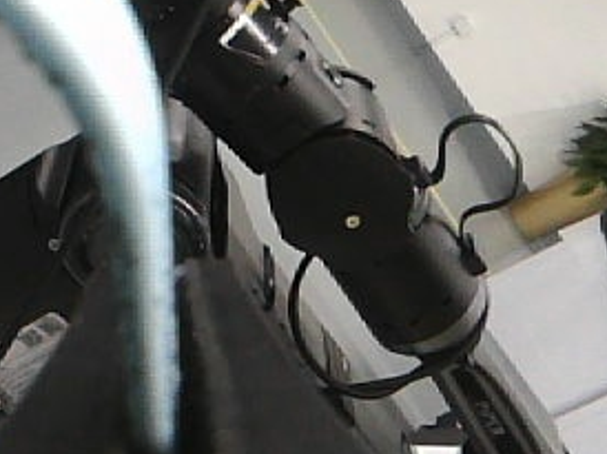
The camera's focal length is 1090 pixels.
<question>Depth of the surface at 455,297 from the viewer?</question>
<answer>0.522 m</answer>
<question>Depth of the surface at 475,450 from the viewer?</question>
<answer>0.604 m</answer>
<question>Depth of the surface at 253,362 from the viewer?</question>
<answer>0.096 m</answer>
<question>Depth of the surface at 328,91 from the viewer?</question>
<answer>0.458 m</answer>
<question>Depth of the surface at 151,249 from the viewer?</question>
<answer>0.099 m</answer>
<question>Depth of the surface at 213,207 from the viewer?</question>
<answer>0.506 m</answer>
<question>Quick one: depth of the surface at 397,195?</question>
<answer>0.473 m</answer>
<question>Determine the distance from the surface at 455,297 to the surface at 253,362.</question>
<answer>0.432 m</answer>
